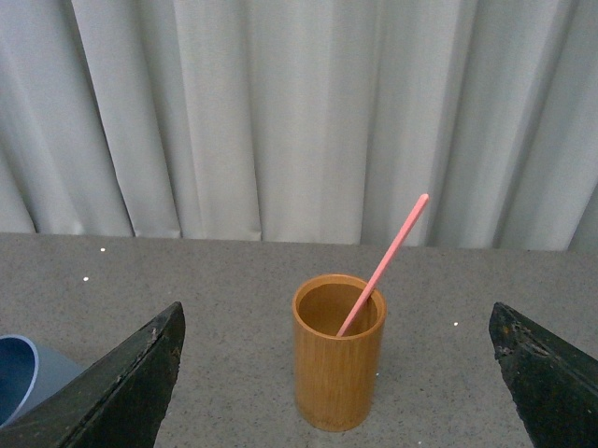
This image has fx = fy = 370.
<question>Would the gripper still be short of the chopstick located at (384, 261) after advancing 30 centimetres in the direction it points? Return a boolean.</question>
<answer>false</answer>
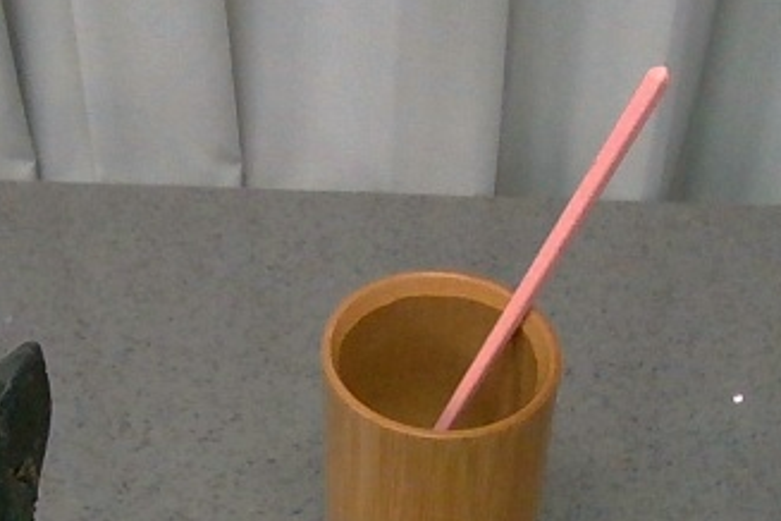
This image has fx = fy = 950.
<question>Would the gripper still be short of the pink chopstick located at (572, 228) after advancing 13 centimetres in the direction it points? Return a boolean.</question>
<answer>true</answer>
